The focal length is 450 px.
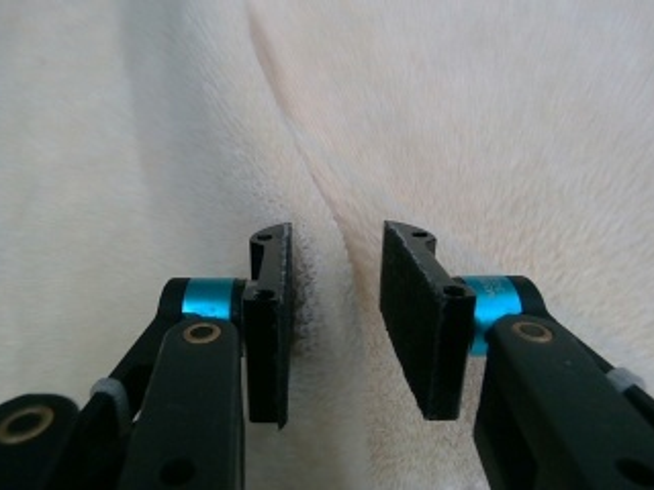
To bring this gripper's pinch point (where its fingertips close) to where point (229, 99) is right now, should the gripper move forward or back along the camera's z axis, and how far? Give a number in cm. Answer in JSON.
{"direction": "forward", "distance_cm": 3.1}

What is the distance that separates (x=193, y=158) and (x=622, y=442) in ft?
0.444

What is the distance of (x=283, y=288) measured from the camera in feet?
0.254

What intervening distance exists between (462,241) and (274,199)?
0.172 ft

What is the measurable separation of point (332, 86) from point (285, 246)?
0.095 metres

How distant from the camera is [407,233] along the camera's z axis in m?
0.098

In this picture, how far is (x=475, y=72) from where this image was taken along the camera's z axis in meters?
0.165

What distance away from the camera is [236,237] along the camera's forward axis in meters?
0.127

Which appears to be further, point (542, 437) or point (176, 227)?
point (176, 227)

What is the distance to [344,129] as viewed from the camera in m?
0.156

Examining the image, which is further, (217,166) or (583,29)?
(583,29)

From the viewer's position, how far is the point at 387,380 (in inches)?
4.04

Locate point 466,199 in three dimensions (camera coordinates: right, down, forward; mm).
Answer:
(40, -13, 131)

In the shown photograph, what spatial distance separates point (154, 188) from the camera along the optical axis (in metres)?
0.154

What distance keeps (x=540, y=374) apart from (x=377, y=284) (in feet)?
0.198

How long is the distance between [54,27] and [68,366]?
158 mm

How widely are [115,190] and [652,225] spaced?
0.586ft

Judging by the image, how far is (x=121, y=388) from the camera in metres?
0.062

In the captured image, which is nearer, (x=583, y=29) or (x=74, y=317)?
(x=74, y=317)

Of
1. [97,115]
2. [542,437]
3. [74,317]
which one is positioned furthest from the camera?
[97,115]

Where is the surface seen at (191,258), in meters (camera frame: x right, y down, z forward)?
(-0.042, 0.004, 0.133)

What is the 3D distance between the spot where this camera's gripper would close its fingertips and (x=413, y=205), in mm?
36

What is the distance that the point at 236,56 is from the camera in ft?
0.511

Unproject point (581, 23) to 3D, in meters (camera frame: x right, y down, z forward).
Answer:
(0.101, -0.088, 0.184)

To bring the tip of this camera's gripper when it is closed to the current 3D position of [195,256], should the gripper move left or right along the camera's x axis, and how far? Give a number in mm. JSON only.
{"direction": "left", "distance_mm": 40}

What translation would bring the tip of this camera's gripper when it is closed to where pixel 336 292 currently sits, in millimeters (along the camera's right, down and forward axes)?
(2, 5, -4)

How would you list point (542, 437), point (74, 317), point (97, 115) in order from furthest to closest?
point (97, 115) > point (74, 317) > point (542, 437)
